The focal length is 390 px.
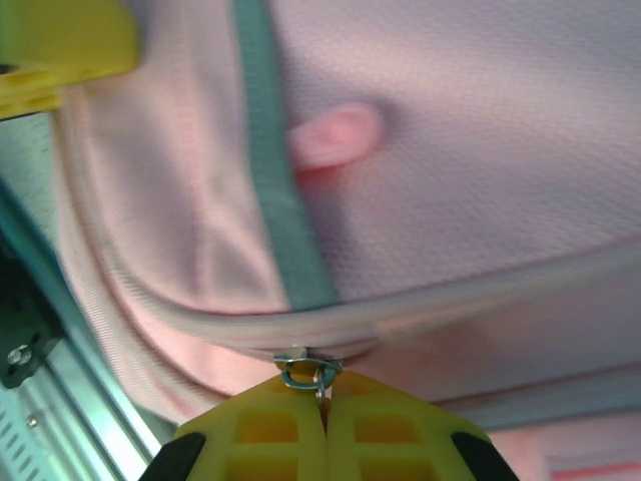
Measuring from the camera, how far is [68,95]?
11.4 centimetres

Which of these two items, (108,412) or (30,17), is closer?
(30,17)

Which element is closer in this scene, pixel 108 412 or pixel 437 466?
pixel 437 466

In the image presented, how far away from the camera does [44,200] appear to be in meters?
0.313

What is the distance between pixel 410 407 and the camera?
7.1 cm

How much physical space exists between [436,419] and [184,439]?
4.2 cm

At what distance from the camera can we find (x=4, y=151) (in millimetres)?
333

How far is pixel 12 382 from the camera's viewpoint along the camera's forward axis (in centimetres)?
30.0

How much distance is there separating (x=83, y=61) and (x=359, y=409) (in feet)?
0.349

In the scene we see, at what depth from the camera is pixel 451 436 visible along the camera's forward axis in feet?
0.202

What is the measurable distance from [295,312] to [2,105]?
11.0 cm

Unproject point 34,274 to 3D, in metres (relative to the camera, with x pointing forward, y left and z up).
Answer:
(0.311, 0.231, -0.024)

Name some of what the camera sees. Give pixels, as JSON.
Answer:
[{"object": "bag", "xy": [481, 150]}]

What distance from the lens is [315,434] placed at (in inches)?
2.47

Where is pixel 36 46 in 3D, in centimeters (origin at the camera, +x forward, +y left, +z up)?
(9.0, 6.6, 4.6)

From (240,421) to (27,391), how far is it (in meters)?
0.333

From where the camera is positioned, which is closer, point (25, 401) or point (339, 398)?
point (339, 398)

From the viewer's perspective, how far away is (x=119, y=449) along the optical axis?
0.893 ft
